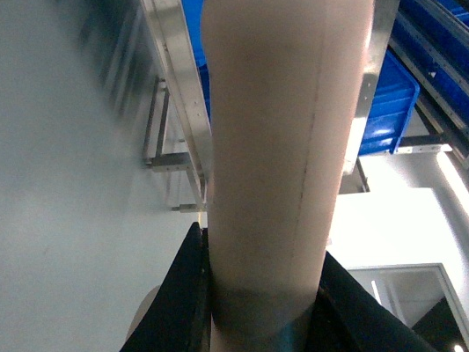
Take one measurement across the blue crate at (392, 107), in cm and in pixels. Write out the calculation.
Real span ~ 32.6 cm
Edge pixels: (380, 152), (404, 67)
Span in the image = sqrt((404 - 380)**2 + (152 - 67)**2) = 88 px
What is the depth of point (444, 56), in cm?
142.9
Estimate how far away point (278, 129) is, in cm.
6.0
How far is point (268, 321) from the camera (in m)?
0.073
